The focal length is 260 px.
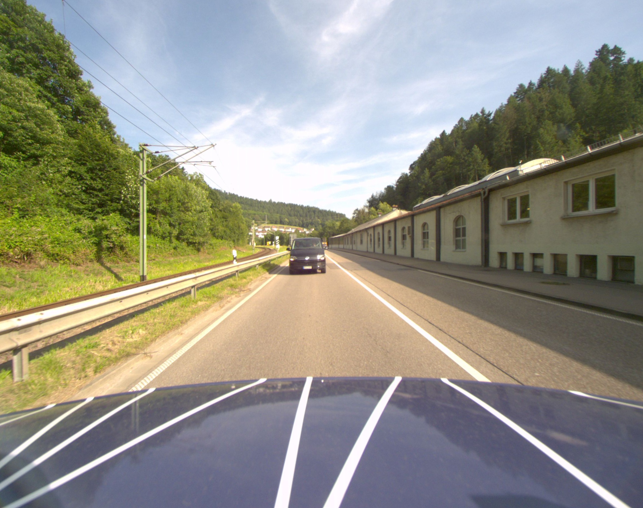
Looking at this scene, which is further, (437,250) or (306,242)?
(437,250)

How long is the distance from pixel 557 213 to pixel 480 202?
4578 millimetres

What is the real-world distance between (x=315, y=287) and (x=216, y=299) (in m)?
3.98

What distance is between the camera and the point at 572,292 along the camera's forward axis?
778cm

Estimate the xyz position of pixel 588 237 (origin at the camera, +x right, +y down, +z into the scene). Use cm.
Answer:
(877, -56, 906)

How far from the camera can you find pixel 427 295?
8.29m

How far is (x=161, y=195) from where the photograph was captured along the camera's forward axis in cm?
2894

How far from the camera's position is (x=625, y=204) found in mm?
7998

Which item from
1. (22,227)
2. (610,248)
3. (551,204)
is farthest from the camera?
(22,227)

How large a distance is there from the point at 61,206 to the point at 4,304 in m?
20.2

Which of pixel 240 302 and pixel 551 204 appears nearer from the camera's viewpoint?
pixel 240 302

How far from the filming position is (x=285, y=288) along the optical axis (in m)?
10.00

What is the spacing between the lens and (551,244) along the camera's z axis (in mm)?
10451

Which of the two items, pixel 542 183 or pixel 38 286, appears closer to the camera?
pixel 542 183

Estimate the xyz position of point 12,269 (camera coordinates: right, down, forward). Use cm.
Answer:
(-1548, 78, 1246)

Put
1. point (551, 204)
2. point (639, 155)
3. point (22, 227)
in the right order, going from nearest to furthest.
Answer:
1. point (639, 155)
2. point (551, 204)
3. point (22, 227)

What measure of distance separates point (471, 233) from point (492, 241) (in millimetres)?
1878

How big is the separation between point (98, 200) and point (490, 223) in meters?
33.7

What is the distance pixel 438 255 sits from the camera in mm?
18994

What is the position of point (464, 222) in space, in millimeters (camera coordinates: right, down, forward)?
(8722, -1974, 16486)

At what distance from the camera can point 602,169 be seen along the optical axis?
857 centimetres

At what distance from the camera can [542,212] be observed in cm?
1076

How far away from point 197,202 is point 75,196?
12947 millimetres
